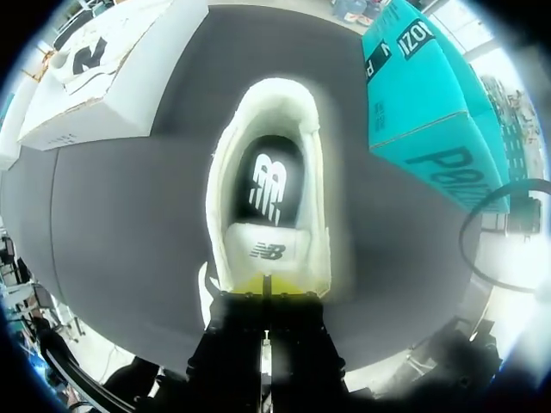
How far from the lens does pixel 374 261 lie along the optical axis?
0.22m

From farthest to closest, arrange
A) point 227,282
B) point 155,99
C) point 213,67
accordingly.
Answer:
point 213,67, point 155,99, point 227,282

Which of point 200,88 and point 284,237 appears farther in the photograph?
point 200,88

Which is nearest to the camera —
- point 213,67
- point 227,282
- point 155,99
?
point 227,282

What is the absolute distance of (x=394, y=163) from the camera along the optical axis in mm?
212

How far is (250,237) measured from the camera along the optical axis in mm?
120

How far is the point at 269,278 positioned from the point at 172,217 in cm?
14.0

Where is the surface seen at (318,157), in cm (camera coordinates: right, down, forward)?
(3.2, -3.4, 11.5)

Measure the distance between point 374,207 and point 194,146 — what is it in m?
0.24

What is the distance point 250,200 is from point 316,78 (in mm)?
198

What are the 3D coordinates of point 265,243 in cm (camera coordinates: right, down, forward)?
(-0.3, 2.4, 12.0)

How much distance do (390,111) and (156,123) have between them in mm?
288

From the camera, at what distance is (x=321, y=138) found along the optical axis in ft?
0.67

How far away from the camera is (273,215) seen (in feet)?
0.51

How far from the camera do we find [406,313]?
23.7 cm

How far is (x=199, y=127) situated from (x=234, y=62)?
112 millimetres

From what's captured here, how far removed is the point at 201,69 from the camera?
182 millimetres

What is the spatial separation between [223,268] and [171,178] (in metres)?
0.13

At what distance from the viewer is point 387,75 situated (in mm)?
155

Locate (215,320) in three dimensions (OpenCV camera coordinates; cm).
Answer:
(-2.5, 5.2, 6.9)

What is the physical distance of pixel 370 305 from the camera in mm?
221

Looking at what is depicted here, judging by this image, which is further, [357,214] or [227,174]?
[357,214]

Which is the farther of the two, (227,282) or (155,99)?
(155,99)
